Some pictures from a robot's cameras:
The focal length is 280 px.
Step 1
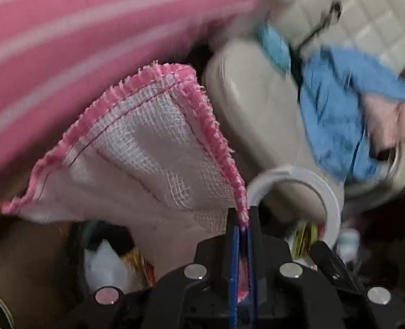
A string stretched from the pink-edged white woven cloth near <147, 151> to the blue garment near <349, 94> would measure 792mm.
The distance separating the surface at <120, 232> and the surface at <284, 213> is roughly 402mm.
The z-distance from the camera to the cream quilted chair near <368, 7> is 785mm.
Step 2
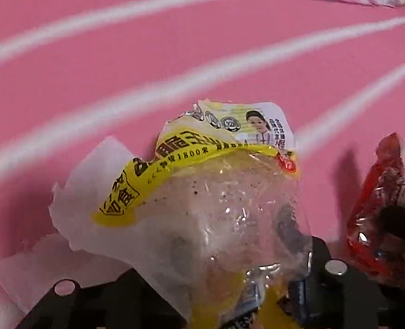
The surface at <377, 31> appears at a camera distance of 266mm.
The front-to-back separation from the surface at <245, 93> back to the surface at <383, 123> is 41mm.
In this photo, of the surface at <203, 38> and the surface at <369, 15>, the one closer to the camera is the surface at <203, 38>.
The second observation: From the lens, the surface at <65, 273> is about 112mm away.
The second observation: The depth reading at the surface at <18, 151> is 118mm.
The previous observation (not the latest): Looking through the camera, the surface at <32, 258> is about 563mm away.
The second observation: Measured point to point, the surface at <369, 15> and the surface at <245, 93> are 252mm apart.
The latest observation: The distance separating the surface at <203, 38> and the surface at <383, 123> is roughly 173mm.
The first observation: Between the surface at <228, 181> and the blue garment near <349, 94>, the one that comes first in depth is the surface at <228, 181>.
